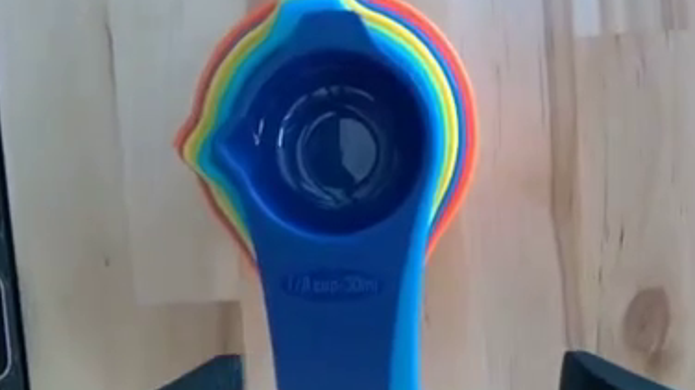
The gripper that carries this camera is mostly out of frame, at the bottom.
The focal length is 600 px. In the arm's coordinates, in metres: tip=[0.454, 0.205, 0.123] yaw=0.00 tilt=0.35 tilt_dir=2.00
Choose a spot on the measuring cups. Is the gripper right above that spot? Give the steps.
Measuring cups: pixel (337, 146)
Spot straight below the gripper: (421, 331)
Offset right in the picture ≈ -0.025 m
Offset up in the picture ≈ 0.052 m
Picture right, in the arm's axes = (cos(yaw), sin(yaw)) = (cos(0.00), sin(0.00)) = (1.000, 0.000)
Picture up, in the arm's axes = (-sin(yaw), cos(yaw)) = (0.000, 1.000)
Move = offset right * picture right + offset up * picture up = -0.025 * (1.000, 0.000) + 0.052 * (0.000, 1.000) = (-0.025, 0.052) m
New position = tip + move = (0.454, 0.205) + (-0.025, 0.052) = (0.429, 0.257) m
Length of the move = sqrt((-0.025)^2 + 0.052^2) = 0.058 m
Lined up (within 0.02 m)? 0.058 >= 0.02, so no
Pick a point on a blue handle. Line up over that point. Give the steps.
Blue handle: pixel (337, 376)
Spot straight below the gripper: (421, 331)
Offset right in the picture ≈ -0.024 m
Offset up in the picture ≈ -0.013 m
Picture right, in the arm's axes = (cos(yaw), sin(yaw)) = (cos(0.00), sin(0.00)) = (1.000, 0.000)
Picture up, in the arm's axes = (-sin(yaw), cos(yaw)) = (0.000, 1.000)
Move = offset right * picture right + offset up * picture up = -0.024 * (1.000, 0.000) + (-0.013) * (0.000, 1.000) = (-0.024, -0.013) m
New position = tip + move = (0.454, 0.205) + (-0.024, -0.013) = (0.430, 0.192) m
Length of the move = sqrt((-0.024)^2 + (-0.013)^2) = 0.027 m
Lined up before moving (within 0.02 m)? 0.027 >= 0.02, so no
